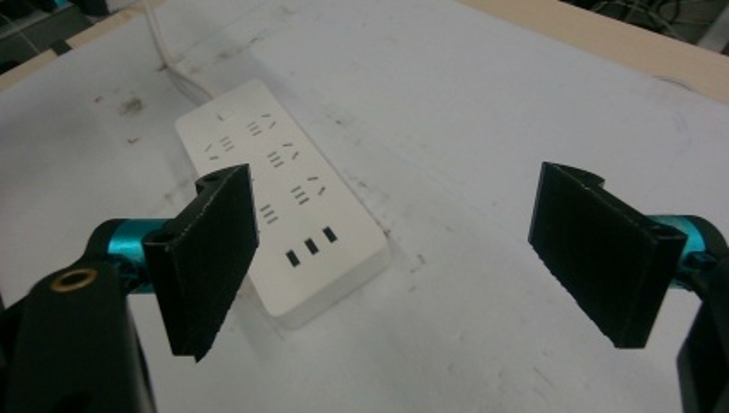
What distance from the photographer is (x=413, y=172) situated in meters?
0.30

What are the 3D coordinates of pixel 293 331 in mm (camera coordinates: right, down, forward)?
(-46, 82, 244)

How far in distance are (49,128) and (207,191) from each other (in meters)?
0.44

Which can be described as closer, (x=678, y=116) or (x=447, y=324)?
(x=447, y=324)

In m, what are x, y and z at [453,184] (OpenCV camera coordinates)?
(0.068, -0.016, 0.286)

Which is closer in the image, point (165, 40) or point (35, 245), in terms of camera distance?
point (35, 245)

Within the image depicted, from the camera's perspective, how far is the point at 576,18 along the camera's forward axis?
0.39 metres

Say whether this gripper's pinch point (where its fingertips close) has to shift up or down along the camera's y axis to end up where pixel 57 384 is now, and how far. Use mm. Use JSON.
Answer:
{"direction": "down", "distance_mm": 16}

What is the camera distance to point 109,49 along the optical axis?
468 millimetres

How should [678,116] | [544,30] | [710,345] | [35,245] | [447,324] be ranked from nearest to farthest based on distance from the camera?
[710,345] → [447,324] → [678,116] → [35,245] → [544,30]

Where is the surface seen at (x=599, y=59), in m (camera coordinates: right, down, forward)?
(0.213, -0.133, 0.335)

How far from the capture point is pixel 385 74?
14.43 inches

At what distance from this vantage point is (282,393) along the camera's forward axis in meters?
0.22

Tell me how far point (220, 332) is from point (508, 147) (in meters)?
0.25

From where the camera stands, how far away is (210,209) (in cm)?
8.5

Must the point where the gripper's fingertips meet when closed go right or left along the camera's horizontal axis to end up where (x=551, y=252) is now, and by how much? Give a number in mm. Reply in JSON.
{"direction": "right", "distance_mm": 42}

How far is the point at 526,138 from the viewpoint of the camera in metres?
0.30

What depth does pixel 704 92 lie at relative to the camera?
308mm

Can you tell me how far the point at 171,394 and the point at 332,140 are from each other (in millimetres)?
222

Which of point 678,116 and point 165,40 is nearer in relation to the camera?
point 678,116

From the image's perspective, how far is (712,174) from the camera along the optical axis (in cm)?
26.0

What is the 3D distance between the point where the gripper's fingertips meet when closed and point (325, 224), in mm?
140

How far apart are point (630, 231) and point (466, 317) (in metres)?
0.17

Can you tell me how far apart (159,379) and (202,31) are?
15.69 inches

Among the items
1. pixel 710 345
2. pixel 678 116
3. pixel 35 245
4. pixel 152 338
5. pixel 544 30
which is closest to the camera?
pixel 710 345

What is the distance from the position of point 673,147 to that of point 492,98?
5.42 inches

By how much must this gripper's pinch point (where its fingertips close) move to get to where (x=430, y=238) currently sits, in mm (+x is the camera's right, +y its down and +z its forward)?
(38, 16, 153)
